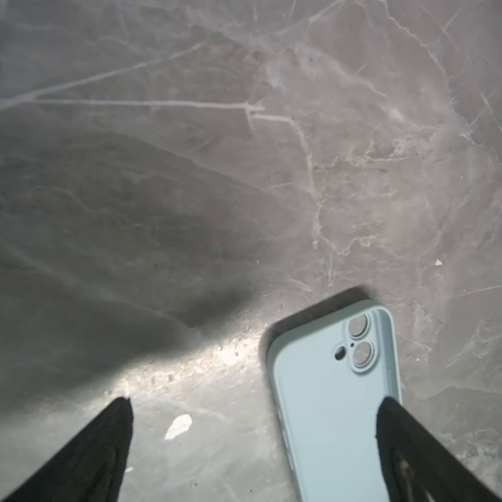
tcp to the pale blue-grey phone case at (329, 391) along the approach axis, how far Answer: 1.9 in
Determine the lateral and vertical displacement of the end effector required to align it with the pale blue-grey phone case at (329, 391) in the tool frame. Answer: 1.7 in right, then 1.9 in down
